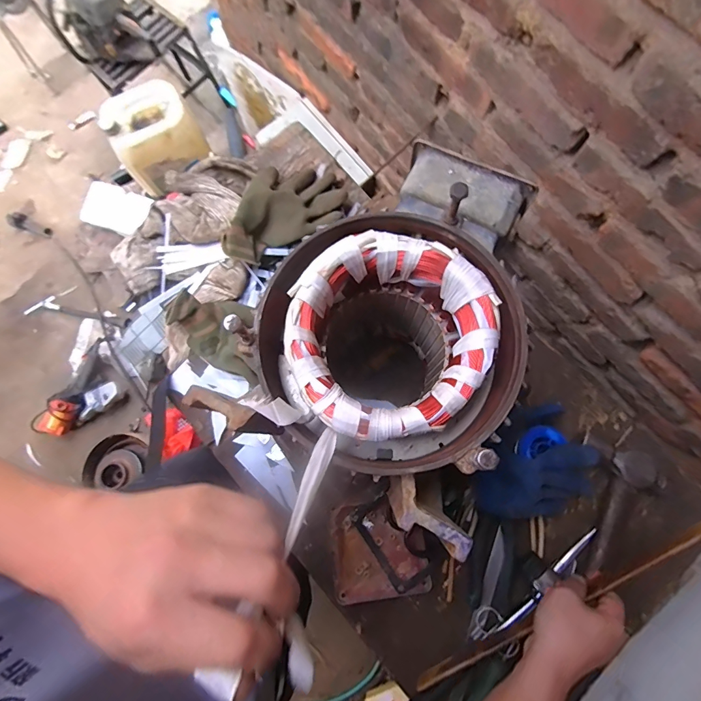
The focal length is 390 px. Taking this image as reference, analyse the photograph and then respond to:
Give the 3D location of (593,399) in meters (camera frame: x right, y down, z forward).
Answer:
(0.350, 0.071, 0.561)

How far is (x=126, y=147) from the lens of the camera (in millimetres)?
1181

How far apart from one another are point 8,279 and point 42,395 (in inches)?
25.33

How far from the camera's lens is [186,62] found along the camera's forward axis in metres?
1.690

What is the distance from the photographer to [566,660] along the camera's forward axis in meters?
0.355

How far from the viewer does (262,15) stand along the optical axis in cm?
105.3

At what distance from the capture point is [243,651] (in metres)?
0.175

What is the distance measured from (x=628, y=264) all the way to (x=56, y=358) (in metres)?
1.766

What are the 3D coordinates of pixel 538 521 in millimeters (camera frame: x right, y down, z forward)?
(252, 229, 522)

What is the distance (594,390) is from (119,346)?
1.484m

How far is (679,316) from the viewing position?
59.7cm

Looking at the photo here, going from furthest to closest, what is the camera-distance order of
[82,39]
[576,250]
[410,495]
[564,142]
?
[82,39] > [576,250] > [564,142] > [410,495]

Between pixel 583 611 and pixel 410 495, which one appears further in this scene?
pixel 583 611

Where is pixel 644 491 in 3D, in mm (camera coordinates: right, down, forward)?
(379, 181, 502)

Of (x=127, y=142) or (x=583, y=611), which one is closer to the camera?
(x=583, y=611)

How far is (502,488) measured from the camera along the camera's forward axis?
1.617 feet

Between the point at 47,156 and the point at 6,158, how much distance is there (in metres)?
0.229

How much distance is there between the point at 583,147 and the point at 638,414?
573mm

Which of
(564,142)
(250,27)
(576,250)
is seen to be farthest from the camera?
(250,27)

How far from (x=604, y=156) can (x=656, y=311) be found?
26.9 centimetres

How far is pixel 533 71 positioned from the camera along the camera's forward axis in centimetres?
53.9

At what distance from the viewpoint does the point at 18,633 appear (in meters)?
0.230

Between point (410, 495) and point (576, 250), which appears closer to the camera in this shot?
point (410, 495)
